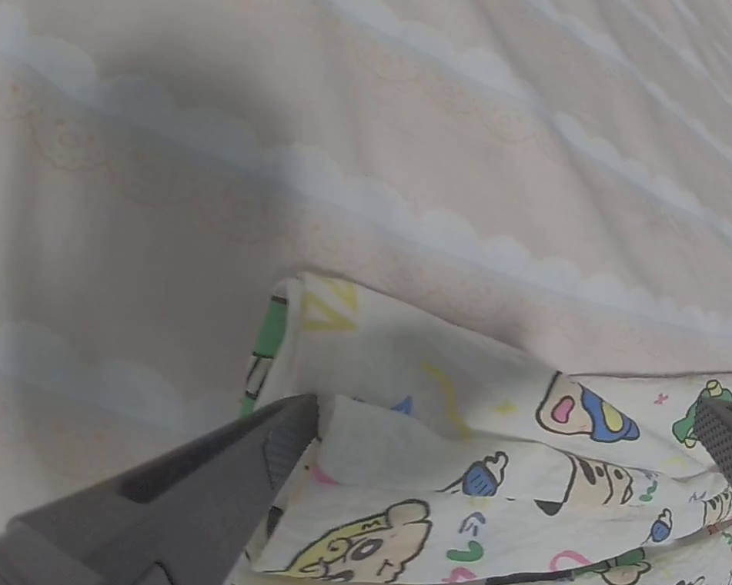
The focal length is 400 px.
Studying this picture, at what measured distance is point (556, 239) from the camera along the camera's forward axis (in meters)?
0.160

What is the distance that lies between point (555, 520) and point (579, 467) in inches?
0.84

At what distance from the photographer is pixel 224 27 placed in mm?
123

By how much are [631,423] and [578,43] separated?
0.204 meters

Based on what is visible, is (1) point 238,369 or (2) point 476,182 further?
(2) point 476,182

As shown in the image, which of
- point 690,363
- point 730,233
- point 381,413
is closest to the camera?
point 381,413

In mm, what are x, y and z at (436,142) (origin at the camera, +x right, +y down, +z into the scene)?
(25, -57, 145)

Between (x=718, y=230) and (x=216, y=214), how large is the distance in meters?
0.302

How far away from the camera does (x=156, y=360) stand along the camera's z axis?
0.116m

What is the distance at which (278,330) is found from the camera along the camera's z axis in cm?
11.7

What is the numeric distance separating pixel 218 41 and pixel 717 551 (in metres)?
0.330

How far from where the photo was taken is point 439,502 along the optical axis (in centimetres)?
11.3

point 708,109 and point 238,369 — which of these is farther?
point 708,109

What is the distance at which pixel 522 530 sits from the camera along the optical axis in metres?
0.119

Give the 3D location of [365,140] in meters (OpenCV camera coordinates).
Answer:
(-0.002, -0.053, 0.137)

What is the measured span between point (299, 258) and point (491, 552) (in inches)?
4.37

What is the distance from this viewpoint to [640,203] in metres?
0.180

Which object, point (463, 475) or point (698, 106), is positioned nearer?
point (463, 475)

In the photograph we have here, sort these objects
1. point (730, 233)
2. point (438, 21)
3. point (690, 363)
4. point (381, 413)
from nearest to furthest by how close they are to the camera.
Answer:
point (381, 413) → point (438, 21) → point (690, 363) → point (730, 233)

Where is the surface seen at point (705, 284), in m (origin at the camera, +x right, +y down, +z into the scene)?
(0.212, 0.005, 0.195)

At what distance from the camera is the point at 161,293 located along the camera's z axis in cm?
11.7

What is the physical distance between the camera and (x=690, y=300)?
0.619ft

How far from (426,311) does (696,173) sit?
23.0 cm
